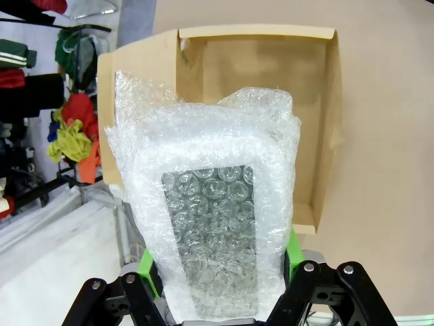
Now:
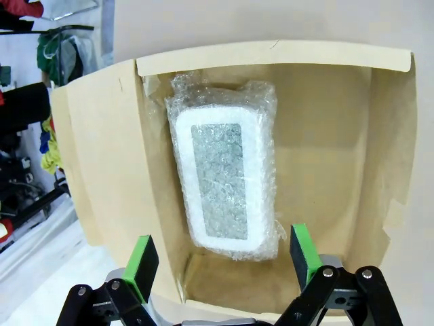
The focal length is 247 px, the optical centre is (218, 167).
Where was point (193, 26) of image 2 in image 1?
[210, 21]
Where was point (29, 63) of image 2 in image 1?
[45, 56]
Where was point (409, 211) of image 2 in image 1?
[364, 158]
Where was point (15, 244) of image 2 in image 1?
[11, 225]
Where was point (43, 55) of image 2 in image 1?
[62, 49]
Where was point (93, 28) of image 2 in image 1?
[110, 30]
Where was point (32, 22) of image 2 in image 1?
[53, 18]
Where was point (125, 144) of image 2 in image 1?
[162, 82]
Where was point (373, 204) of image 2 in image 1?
[327, 136]
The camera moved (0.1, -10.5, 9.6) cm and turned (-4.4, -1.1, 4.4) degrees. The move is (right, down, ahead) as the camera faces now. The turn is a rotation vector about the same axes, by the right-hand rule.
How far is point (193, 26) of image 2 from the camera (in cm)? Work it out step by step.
In image 1: (210, 21)
Lens distortion: too large to triangulate
Depth by eye ~ 21.7 cm
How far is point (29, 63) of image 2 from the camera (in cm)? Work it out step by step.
In image 1: (45, 56)
Lens distortion: too large to triangulate
Depth by eye ~ 132.8 cm
